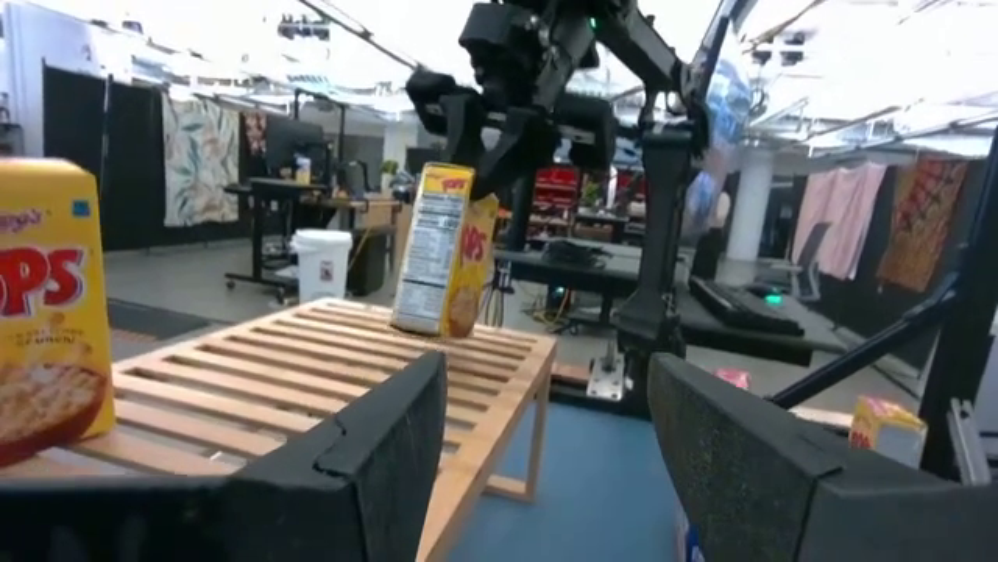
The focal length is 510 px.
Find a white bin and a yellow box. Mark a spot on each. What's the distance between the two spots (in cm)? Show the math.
White bin: pixel (320, 247), depth ≈ 379.2 cm
Yellow box: pixel (889, 428), depth ≈ 49.0 cm
Difference across the image ≈ 180.5 cm
Depth difference = 379.2 - 49.0 = 330.2 cm
Distance = sqrt(difference across the image^2 + depth difference^2) = sqrt(180.5^2 + 330.2^2) = 376.3 cm
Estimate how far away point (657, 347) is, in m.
0.683
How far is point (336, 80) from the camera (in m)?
5.261
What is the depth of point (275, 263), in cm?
457.9
